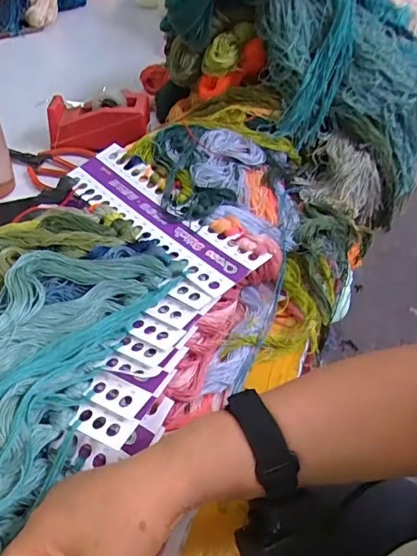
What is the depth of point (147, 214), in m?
0.494
